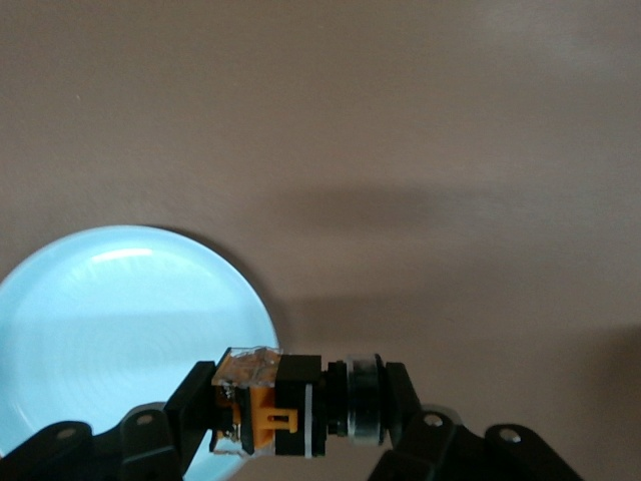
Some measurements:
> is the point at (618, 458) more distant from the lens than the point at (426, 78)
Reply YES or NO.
YES.
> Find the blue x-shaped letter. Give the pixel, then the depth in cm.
Blue x-shaped letter not visible.
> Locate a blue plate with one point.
(111, 320)
